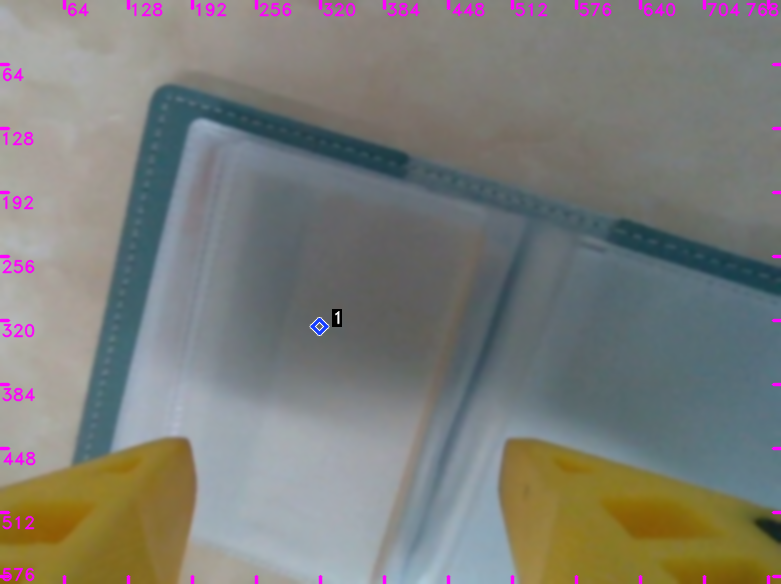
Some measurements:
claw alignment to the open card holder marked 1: 0.6cm to the left, then 0.4cm up.
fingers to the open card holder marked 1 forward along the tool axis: 3.8cm.
